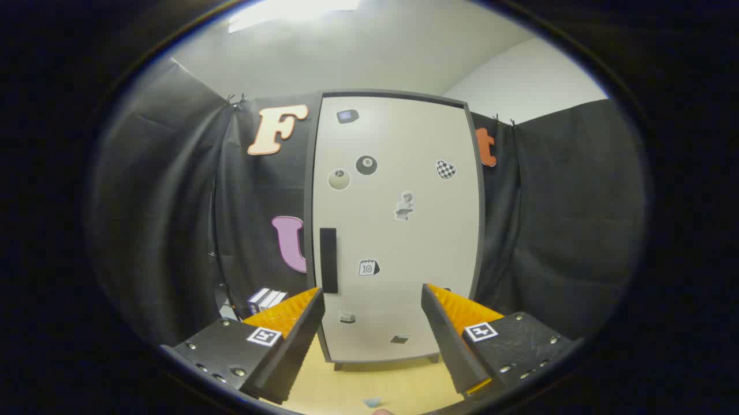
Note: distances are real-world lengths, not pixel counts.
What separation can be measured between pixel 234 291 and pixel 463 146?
3.794 feet

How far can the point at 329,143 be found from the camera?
35.7cm

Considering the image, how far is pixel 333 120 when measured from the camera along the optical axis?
0.36 m

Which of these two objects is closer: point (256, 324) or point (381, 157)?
point (256, 324)

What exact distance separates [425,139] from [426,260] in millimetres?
293

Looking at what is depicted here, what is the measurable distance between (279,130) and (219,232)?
653 mm

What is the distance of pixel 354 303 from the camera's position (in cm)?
35.6

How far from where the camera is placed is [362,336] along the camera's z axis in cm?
35.6

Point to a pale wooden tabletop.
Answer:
(370, 383)

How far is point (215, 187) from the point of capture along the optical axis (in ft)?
2.22

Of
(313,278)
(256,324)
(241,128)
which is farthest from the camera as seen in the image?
(241,128)

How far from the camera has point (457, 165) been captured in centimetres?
37.0

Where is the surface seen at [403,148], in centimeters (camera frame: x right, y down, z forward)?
(6.2, -15.6, 36.4)

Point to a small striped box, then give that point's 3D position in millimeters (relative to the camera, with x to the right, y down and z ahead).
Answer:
(266, 300), at (-378, 346, 525)

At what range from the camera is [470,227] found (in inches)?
14.57

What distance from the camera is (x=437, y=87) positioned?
2.02 metres

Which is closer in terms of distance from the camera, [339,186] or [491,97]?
[339,186]

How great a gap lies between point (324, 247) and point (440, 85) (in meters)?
2.90

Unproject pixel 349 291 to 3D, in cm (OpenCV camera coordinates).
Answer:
(-5.0, 17.9, 35.5)
